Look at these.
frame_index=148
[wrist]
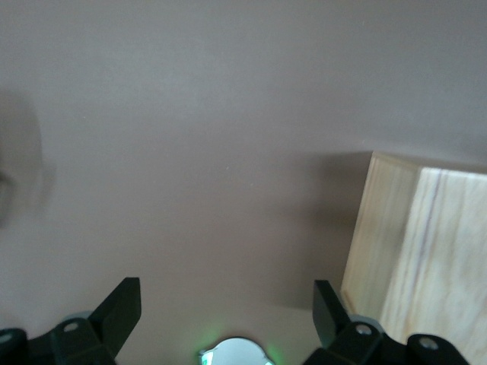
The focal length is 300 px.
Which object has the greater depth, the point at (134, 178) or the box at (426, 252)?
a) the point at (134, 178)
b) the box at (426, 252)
a

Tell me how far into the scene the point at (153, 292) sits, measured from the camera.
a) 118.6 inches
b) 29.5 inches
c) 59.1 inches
b

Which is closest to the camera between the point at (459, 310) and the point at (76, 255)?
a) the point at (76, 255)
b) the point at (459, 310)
b

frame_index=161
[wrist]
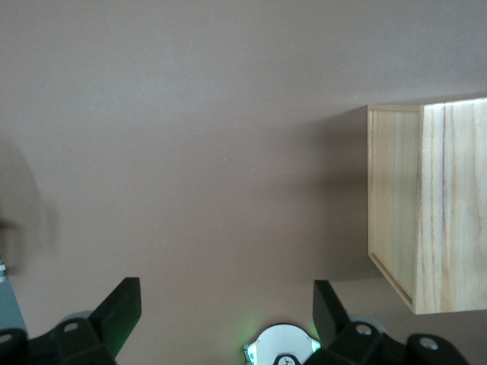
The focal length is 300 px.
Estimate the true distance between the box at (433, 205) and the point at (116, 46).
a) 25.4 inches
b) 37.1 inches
a

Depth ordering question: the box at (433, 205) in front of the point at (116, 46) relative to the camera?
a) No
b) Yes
b

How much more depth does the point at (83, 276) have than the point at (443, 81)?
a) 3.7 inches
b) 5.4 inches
b

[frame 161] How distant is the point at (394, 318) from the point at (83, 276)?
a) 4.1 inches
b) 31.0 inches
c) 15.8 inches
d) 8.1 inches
b

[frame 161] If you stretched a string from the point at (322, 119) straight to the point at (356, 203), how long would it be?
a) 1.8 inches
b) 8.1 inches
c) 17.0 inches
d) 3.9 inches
b

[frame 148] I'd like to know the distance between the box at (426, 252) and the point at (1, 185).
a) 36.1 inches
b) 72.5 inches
a

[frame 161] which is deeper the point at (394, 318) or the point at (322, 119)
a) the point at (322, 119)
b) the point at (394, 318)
b

